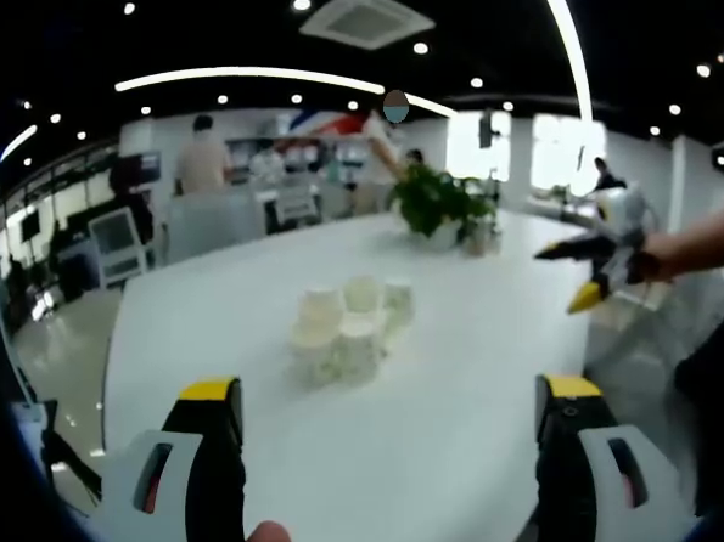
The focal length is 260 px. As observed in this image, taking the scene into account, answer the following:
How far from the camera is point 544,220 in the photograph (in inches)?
61.54

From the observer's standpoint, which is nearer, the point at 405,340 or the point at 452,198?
the point at 405,340

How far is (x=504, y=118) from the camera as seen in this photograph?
13.088ft

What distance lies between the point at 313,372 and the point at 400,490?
20.3 cm

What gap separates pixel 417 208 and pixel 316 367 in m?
0.672

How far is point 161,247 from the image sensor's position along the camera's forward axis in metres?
1.018

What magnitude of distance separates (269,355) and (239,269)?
0.472 metres

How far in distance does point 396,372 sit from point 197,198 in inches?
40.52

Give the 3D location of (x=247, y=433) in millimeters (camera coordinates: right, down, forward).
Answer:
(-156, 212, 269)

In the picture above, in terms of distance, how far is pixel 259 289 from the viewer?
2.161ft

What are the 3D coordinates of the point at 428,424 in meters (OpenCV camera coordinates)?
(0.083, 0.200, 0.285)

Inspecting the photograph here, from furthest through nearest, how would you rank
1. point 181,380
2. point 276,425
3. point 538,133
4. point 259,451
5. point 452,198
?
point 538,133, point 452,198, point 181,380, point 276,425, point 259,451

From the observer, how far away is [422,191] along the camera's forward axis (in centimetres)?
80.8

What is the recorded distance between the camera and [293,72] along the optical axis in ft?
10.393

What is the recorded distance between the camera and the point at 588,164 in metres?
2.951

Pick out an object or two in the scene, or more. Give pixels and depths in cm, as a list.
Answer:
- white bench (453, 457): 23.4 cm
- clustered paper cups (349, 323): 36.8 cm

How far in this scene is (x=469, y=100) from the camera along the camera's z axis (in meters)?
3.983

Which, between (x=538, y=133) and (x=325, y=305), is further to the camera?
(x=538, y=133)
